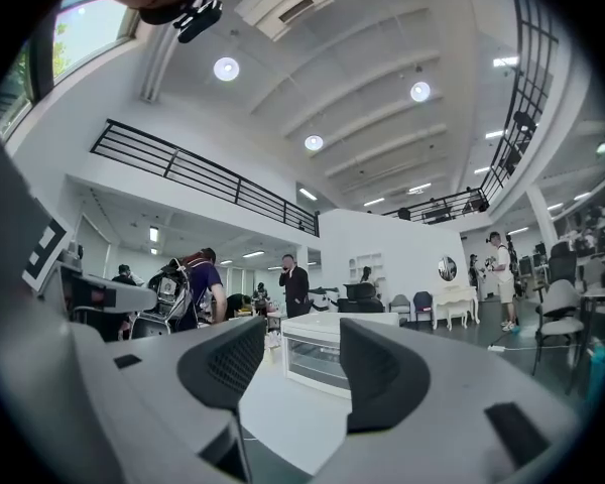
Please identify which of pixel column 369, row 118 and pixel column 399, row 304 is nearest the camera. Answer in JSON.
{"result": "pixel column 399, row 304"}
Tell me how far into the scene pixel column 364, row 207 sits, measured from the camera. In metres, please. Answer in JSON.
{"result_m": 7.01}
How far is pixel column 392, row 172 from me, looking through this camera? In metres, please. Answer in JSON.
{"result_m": 5.52}
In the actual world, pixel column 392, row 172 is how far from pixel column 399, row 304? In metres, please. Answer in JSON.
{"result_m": 5.17}
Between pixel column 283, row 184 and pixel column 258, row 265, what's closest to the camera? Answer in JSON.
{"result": "pixel column 283, row 184"}
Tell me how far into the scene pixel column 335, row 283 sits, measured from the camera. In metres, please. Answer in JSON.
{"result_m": 4.43}
